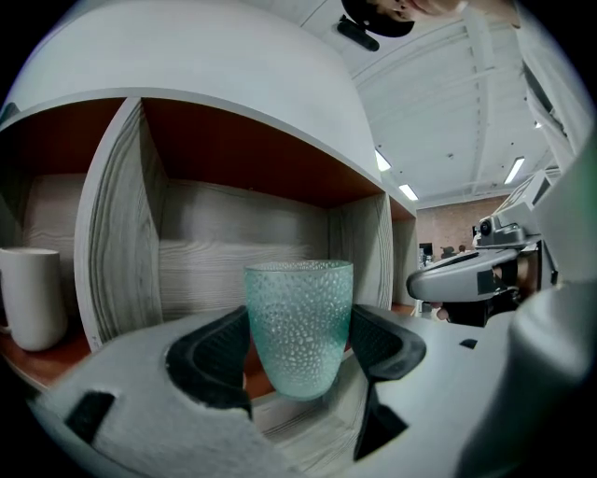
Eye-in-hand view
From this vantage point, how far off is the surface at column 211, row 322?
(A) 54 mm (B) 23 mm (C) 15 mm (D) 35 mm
(A)

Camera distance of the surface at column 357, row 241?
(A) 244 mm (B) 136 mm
(A)

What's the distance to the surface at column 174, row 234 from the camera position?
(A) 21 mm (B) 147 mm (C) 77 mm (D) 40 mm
(B)

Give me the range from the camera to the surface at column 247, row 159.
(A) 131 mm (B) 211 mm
(A)

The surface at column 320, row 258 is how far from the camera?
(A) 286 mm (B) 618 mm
(A)

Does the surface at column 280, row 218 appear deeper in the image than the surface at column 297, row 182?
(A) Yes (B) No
(A)

